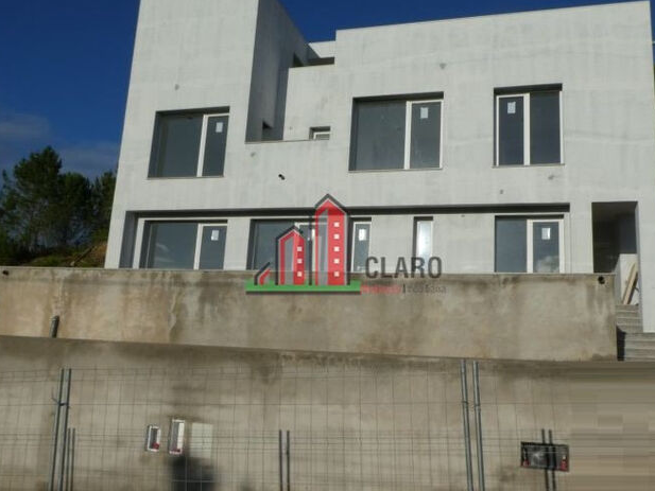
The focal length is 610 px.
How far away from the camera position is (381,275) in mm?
9836

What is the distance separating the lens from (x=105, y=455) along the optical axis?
8159mm

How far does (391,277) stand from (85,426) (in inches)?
192

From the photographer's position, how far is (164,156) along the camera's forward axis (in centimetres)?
1453

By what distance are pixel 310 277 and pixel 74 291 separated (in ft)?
14.5

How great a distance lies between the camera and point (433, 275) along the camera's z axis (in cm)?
959

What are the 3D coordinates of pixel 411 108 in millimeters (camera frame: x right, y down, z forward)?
(1806, -2943, 13104)

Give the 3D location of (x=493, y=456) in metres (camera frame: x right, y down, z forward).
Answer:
(1.91, 2.44, 7.00)

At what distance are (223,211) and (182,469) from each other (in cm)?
689

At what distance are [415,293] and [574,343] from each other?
2.42m

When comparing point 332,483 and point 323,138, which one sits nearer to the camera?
point 332,483

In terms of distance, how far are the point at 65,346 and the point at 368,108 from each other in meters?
7.90

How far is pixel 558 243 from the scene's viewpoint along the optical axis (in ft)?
38.3

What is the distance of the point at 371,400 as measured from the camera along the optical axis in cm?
751

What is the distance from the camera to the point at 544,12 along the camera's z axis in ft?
40.0

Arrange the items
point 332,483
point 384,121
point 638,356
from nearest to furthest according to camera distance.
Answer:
point 332,483 → point 638,356 → point 384,121

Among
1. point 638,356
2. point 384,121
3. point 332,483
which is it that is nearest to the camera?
point 332,483

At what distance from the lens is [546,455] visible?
22.4ft

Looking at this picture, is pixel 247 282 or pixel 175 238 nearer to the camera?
pixel 247 282

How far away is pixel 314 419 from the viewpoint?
7.62 metres

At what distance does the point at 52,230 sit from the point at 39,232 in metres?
0.64

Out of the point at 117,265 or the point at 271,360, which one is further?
the point at 117,265

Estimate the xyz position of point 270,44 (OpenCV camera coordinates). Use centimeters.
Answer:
(-136, -479, 1457)
